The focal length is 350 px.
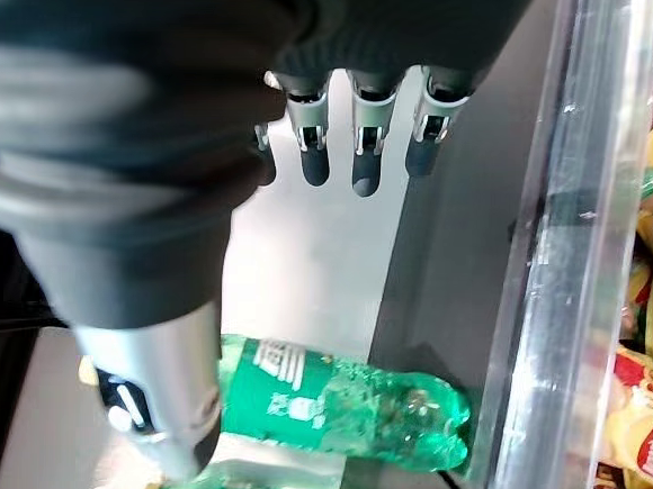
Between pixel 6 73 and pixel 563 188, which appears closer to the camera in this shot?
pixel 6 73

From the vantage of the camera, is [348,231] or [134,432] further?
[348,231]

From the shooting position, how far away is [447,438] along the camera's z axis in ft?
0.685

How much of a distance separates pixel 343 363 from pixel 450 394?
0.069 m

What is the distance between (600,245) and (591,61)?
0.287 feet

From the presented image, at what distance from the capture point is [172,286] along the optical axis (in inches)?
2.40

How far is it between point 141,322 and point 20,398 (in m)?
0.495

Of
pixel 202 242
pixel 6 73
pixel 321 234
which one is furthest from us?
pixel 321 234

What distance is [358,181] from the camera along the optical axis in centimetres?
19.0

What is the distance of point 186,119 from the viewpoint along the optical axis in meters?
0.048

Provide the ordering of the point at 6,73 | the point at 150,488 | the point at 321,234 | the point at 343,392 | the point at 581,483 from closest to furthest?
the point at 6,73 → the point at 581,483 → the point at 343,392 → the point at 150,488 → the point at 321,234

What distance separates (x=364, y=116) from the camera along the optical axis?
152mm

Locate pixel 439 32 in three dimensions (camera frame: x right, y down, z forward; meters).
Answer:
(0.022, -0.042, 0.075)

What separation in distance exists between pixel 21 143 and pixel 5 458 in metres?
0.551

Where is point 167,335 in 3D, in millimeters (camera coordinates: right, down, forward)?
(-30, 17, 66)

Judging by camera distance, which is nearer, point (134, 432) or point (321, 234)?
point (134, 432)

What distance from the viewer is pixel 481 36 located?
0.255 feet

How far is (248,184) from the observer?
6.1 centimetres

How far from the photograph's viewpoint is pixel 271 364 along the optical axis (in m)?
0.207

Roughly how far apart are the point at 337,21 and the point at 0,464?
584 mm

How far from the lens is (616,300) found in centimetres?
15.1

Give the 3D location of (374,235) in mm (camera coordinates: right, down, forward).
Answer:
(66, -12, 499)

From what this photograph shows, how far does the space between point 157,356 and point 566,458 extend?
0.570 ft
